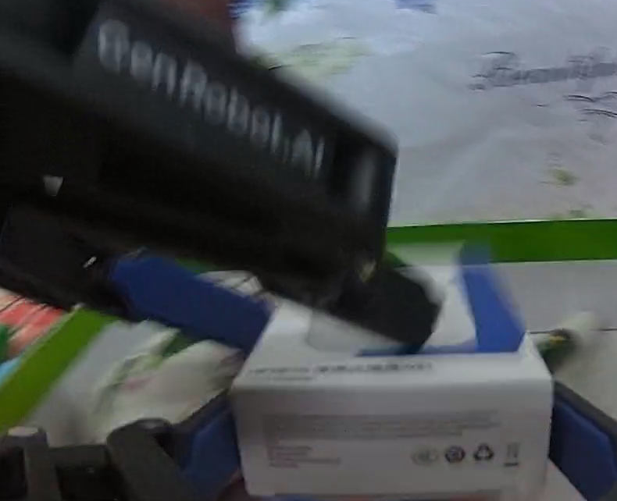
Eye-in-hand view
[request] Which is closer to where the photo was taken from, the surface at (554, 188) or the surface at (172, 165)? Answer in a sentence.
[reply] Comparing the surface at (554, 188) and the surface at (172, 165), the smaller distance from the camera belongs to the surface at (172, 165).
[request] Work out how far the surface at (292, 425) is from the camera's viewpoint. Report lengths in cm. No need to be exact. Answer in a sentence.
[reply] By my estimate, the surface at (292, 425) is 11 cm from the camera.
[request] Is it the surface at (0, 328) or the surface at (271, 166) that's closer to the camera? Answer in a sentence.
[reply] Of the surface at (0, 328) and the surface at (271, 166), the one in front from the camera's view is the surface at (271, 166).
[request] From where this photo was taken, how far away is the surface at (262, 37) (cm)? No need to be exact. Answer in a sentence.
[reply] Relative to the camera, the surface at (262, 37) sits at a depth of 39 cm.
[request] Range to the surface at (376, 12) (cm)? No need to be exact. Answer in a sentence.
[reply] Looking through the camera, the surface at (376, 12) is about 37 cm away.
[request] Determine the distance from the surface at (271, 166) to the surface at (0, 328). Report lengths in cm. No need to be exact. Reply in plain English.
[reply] Straight-line distance, the surface at (271, 166) to the surface at (0, 328): 38 cm.
